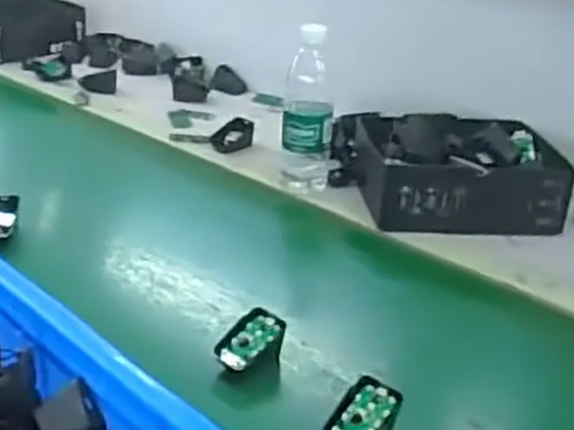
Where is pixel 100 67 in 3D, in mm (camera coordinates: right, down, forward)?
(-367, -291, 1492)

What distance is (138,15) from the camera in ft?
5.29

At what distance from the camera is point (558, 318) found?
910mm

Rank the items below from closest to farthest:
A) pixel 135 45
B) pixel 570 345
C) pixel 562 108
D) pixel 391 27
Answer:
pixel 570 345 < pixel 562 108 < pixel 391 27 < pixel 135 45

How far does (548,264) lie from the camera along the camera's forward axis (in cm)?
129.1

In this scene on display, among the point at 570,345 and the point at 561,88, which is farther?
the point at 561,88

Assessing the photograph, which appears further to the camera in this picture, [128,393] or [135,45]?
[135,45]

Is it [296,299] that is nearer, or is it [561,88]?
[561,88]

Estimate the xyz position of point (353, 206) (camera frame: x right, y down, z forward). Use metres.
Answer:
(0.091, -0.012, 1.077)

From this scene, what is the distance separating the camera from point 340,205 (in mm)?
1085

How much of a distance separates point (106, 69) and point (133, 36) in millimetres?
185

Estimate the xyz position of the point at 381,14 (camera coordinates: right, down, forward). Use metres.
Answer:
(0.170, -0.362, 1.389)

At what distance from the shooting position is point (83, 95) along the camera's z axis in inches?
53.74

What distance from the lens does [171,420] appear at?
0.48 m

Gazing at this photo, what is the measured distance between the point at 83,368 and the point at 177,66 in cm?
105.1

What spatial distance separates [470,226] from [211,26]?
0.82 meters

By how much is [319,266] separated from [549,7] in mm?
493

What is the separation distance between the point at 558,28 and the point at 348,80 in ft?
1.49

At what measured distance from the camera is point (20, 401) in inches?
20.42

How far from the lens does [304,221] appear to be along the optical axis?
1102 mm

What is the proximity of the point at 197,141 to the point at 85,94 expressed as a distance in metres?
0.29

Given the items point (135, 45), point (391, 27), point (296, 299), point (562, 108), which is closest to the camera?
point (562, 108)

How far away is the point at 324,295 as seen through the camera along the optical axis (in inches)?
46.06
